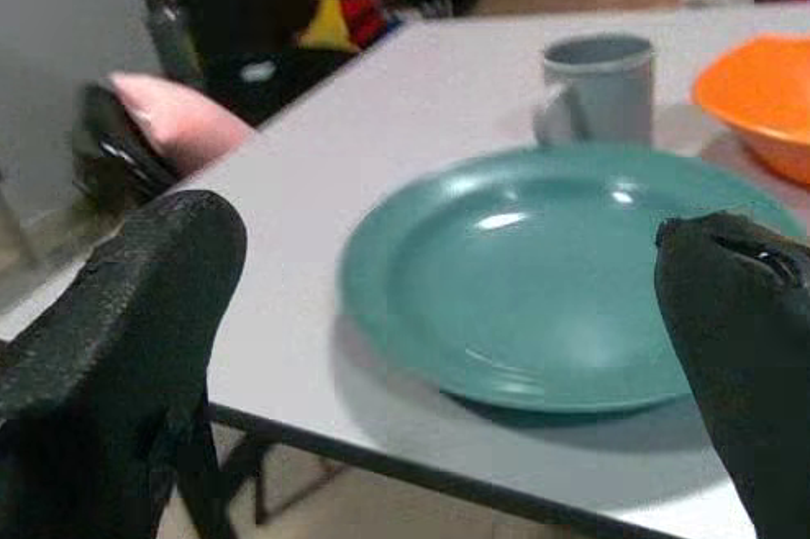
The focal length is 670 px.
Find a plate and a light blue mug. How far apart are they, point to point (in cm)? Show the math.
Plate: pixel (497, 277), depth ≈ 35.5 cm
Light blue mug: pixel (596, 76), depth ≈ 42.0 cm
Offset across the image ≈ 13.8 cm
Depth offset = 42.0 − 35.5 = 6.5 cm
Total distance = √(offset across the image² + depth offset²) = √(13.8² + 6.5²) = 15.3 cm
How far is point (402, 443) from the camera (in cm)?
28.1
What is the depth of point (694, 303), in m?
0.088
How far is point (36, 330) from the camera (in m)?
0.063
